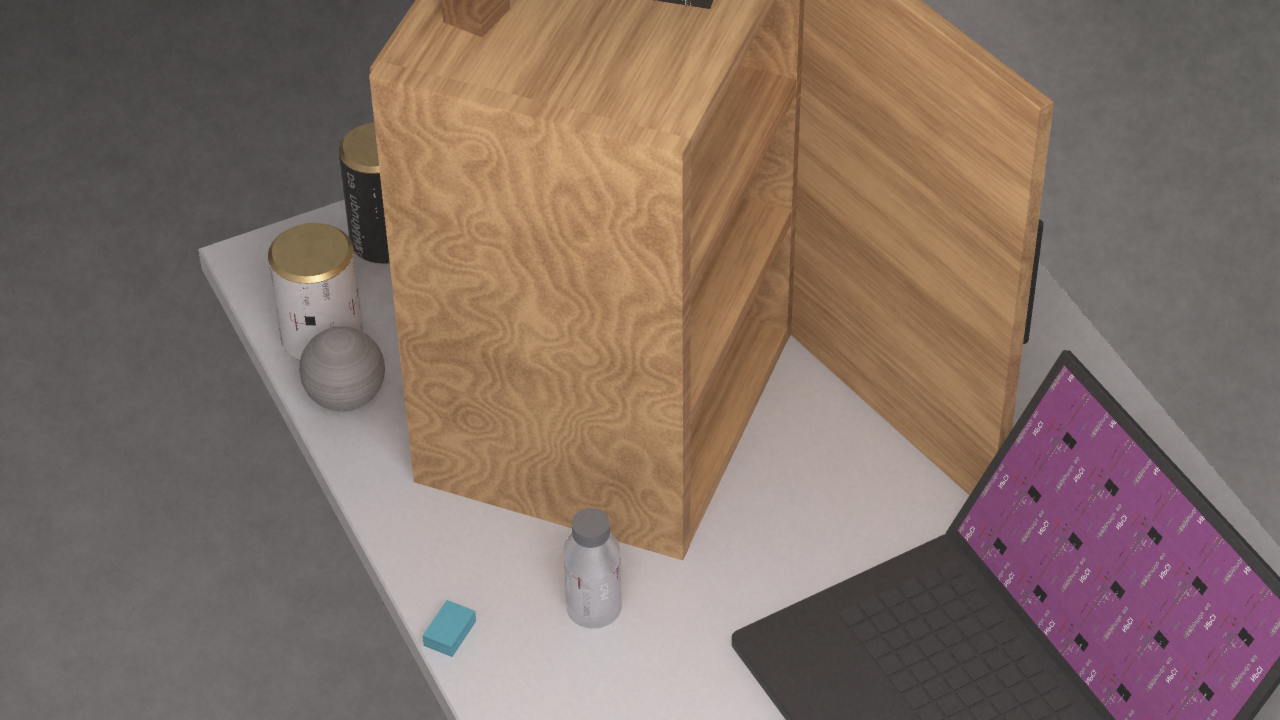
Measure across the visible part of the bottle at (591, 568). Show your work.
Actual size ~ 4.5 cm
Edges: (564, 569), (620, 567)
Size in the image = sqrt((620 - 564)**2 + (569 - 567)**2) = 56 px
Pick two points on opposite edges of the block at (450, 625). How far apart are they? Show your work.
Actual size ~ 4.3 cm
Edges: (435, 649), (463, 606)
Size in the image = sqrt((463 - 435)**2 + (649 - 606)**2) = 51 px
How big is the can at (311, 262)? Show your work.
Actual size ~ 9.4 cm
Edges: (305, 223), (322, 330)
Size in the image = sqrt((322 - 305)**2 + (330 - 223)**2) = 108 px
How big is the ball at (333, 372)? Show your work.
Actual size ~ 7.2 cm
Edges: (304, 387), (379, 350)
Size in the image = sqrt((379 - 304)**2 + (387 - 350)**2) = 84 px
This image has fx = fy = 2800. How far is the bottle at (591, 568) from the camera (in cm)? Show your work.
Depth = focal length * actual size / size in the image = 2800 * 4.5 / 56 = 225.0 cm
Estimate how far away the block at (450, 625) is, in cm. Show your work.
Depth = focal length * actual size / size in the image = 2800 * 4.3 / 51 = 236.1 cm
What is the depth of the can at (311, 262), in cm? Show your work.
Depth = focal length * actual size / size in the image = 2800 * 9.4 / 108 = 243.7 cm
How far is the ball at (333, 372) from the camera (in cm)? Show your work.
Depth = focal length * actual size / size in the image = 2800 * 7.2 / 84 = 240.0 cm
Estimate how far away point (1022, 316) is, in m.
2.185
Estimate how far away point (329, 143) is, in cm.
362.6
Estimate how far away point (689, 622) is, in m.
2.281
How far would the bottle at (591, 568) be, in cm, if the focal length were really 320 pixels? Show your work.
Depth = focal length * actual size / size in the image = 320 * 4.5 / 56 = 25.7 cm
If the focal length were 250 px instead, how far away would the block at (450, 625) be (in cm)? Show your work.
Depth = focal length * actual size / size in the image = 250 * 4.3 / 51 = 21.1 cm
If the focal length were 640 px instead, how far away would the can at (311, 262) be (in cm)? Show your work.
Depth = focal length * actual size / size in the image = 640 * 9.4 / 108 = 55.7 cm
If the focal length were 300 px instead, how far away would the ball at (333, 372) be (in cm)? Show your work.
Depth = focal length * actual size / size in the image = 300 * 7.2 / 84 = 25.7 cm
